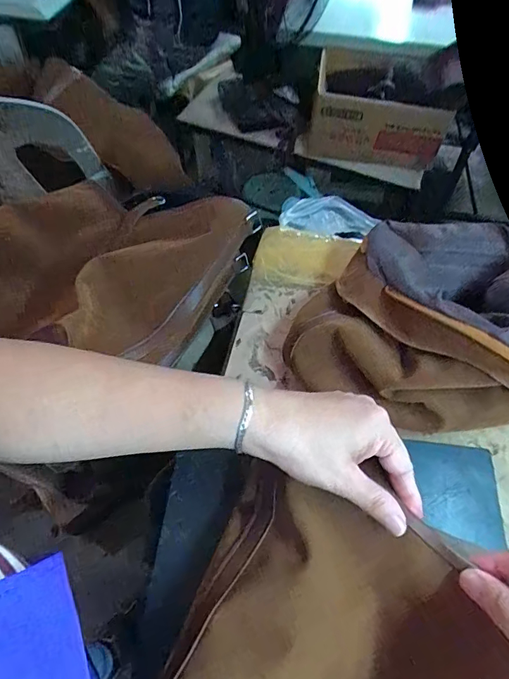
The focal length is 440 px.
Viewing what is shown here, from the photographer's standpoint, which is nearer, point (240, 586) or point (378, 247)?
point (240, 586)

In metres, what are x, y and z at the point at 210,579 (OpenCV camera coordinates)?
(-0.033, 0.178, 0.323)

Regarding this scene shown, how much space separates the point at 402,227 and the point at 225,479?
383mm

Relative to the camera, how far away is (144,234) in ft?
1.767

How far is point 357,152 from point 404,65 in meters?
0.259

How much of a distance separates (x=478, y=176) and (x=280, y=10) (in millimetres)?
1643

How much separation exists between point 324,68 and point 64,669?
145.6 centimetres

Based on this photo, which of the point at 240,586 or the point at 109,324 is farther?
the point at 109,324

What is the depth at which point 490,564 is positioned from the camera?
0.892 feet

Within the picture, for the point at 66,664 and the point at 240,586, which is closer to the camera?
the point at 66,664

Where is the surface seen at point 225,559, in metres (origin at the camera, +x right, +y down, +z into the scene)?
(-0.022, 0.165, 0.327)

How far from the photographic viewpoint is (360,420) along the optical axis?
0.935 feet

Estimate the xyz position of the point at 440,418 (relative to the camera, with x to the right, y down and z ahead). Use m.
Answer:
(0.177, 0.076, 0.416)

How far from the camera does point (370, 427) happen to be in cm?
28.3

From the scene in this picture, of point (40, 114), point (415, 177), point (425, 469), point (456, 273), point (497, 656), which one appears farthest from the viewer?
point (415, 177)

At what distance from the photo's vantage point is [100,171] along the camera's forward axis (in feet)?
4.207

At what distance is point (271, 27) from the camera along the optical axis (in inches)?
49.95

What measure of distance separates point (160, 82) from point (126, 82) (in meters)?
0.157

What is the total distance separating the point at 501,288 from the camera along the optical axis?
44.5 cm

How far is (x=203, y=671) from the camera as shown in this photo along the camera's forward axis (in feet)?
0.884

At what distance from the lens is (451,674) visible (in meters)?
0.276

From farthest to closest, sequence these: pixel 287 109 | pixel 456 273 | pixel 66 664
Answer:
pixel 287 109
pixel 456 273
pixel 66 664

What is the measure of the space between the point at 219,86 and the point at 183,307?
1313 millimetres
